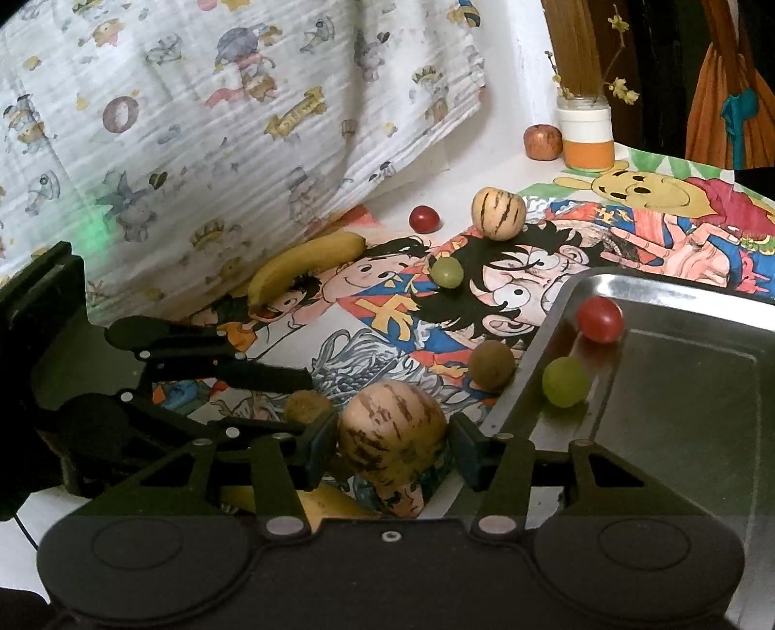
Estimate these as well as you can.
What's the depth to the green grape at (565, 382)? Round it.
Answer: 17 cm.
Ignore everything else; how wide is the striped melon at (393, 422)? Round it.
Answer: 4 cm.
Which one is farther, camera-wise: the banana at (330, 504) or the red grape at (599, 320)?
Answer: The red grape.
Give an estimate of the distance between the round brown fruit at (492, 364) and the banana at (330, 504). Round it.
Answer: 11 cm.
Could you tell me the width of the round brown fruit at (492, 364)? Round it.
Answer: 3 cm.
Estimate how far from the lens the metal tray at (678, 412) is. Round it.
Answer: 15 cm.
